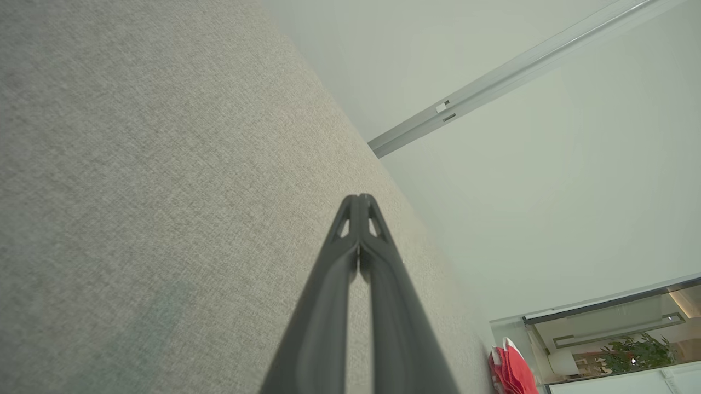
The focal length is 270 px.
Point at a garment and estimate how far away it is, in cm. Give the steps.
Position in the image: (511, 371)
Endpoints: (490, 373), (527, 364)
Span in pixels = sqrt((527 - 490)^2 + (373 - 364)^2) = 38 px
Actual span ≈ 6.5 cm
Depth = focal length * actual span / span in pixels = 270 * 6.5 / 38 = 46.2 cm
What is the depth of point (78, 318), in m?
0.10
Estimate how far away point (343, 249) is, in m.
0.07
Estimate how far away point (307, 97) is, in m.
0.33
